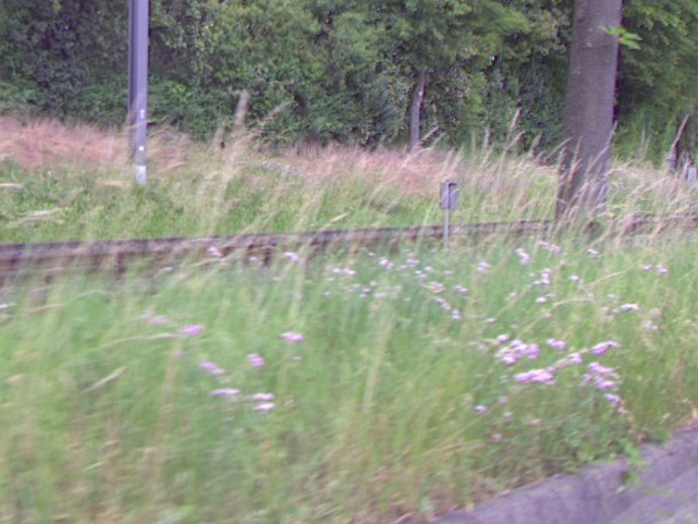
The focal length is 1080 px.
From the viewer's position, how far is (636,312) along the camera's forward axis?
216 inches

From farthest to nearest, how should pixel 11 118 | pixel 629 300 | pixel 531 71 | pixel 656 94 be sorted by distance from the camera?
1. pixel 656 94
2. pixel 531 71
3. pixel 11 118
4. pixel 629 300

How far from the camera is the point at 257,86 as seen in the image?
25332 mm

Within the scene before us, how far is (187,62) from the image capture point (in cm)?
2408

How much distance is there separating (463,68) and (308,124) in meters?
7.08

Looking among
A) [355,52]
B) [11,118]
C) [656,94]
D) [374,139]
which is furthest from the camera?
[656,94]

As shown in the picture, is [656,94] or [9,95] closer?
[9,95]

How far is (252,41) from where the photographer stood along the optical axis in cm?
2450

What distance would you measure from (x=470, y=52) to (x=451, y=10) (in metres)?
3.22

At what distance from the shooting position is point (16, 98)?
20652 mm

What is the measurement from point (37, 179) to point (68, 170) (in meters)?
0.72

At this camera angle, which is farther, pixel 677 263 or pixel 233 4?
pixel 233 4

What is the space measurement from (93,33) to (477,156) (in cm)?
1327

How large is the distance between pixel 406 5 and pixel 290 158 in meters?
10.8

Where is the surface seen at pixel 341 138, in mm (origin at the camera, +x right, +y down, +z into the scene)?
(-236, -2999, 28049)

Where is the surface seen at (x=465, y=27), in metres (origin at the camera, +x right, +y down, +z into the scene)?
(3.01, -5.98, 29.65)

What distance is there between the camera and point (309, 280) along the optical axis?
523 cm

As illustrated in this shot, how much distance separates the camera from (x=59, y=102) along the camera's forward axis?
21.7 meters

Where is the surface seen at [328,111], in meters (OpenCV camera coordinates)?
(-0.53, -3.58, 27.16)

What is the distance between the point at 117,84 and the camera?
2288 cm

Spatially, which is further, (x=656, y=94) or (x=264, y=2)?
(x=656, y=94)

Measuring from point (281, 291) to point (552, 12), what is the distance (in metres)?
30.7

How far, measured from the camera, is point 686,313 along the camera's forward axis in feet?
18.7
